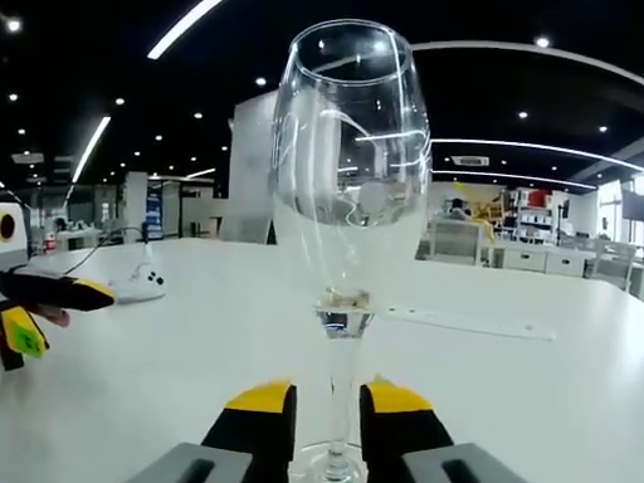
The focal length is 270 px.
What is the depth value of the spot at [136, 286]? ~0.39 m
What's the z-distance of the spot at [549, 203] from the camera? ~3.41 m
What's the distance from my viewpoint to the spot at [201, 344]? ~0.28 m
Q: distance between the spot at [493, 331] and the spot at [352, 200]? ~0.37 m
